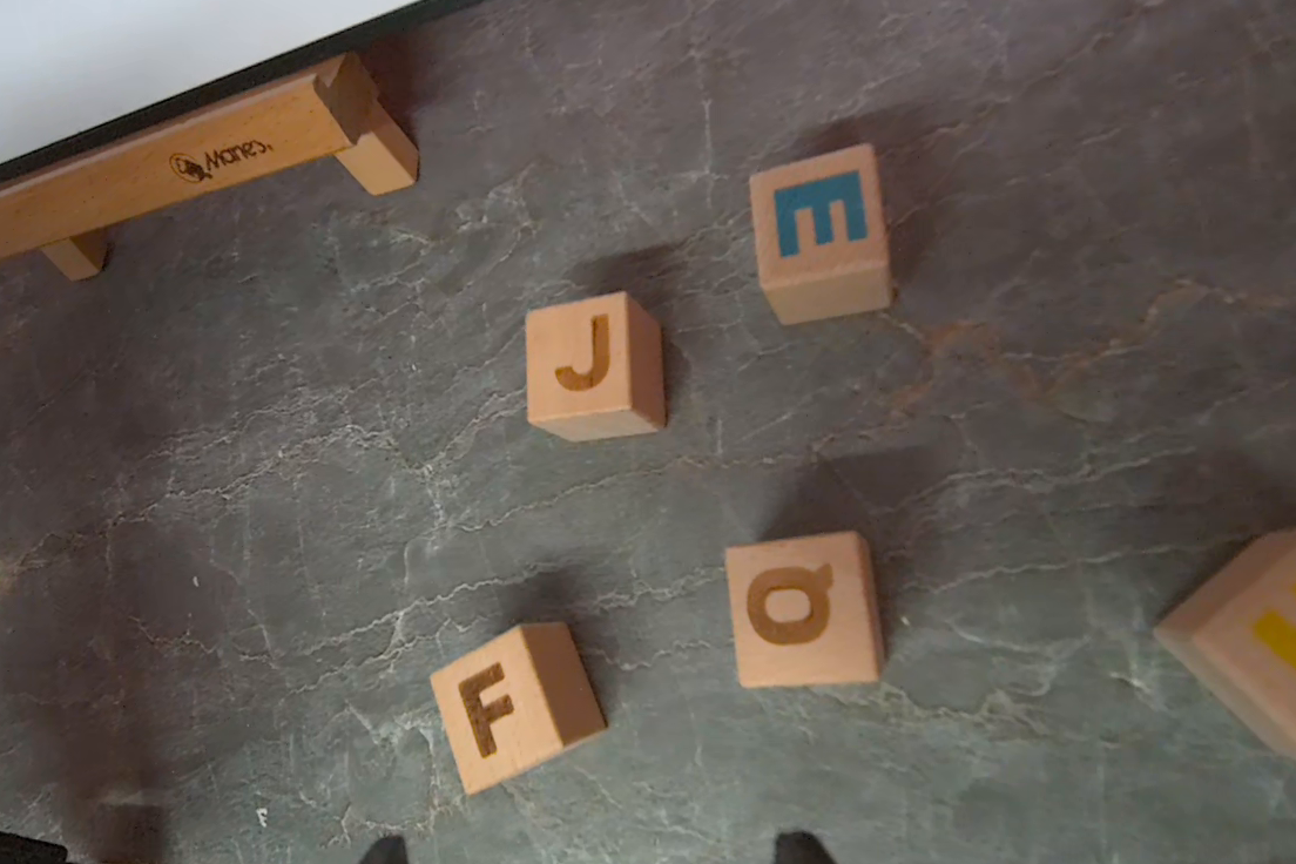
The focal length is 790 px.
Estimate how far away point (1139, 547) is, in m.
0.175
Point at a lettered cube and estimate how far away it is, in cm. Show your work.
Location: (802, 584)
Opposite edges: (733, 621), (877, 605)
Size in pixels = √((877 - 733)² + (621 - 605)²) = 145 px
True size ≈ 3.1 cm
Distance = focal length × true size / size in pixels = 790 × 3.1 / 145 = 16.9 cm
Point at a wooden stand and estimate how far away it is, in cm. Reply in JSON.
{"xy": [317, 114], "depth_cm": 22.0}
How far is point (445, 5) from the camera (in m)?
0.213
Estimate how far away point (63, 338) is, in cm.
33.5
